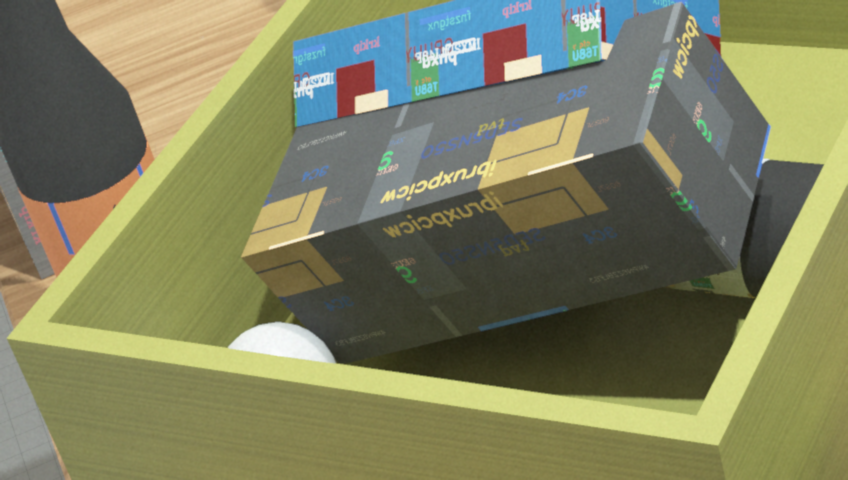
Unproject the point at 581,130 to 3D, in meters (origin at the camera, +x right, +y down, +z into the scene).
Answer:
(0.060, -0.042, 0.868)

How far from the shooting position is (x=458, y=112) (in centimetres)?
93.2

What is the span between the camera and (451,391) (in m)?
0.81

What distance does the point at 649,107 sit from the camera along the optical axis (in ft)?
2.79

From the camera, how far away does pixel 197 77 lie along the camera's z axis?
4.098 ft

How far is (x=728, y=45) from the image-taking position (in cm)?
114.5

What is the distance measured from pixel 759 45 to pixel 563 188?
303mm

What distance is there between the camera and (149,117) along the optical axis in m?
1.23

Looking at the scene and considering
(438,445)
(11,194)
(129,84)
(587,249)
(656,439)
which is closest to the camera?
(656,439)

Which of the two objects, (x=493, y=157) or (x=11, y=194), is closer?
(x=493, y=157)

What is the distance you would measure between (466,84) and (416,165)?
0.140 feet

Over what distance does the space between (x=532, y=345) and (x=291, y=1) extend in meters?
0.20

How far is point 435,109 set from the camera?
0.94m

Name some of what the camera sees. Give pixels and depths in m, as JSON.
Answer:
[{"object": "box", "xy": [515, 196], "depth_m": 0.880}]

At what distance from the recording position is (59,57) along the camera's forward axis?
0.95 meters

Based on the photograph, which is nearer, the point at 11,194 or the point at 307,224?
the point at 307,224

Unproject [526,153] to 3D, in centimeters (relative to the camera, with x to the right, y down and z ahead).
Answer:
(4.0, -3.4, 88.0)

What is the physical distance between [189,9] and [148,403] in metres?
0.47
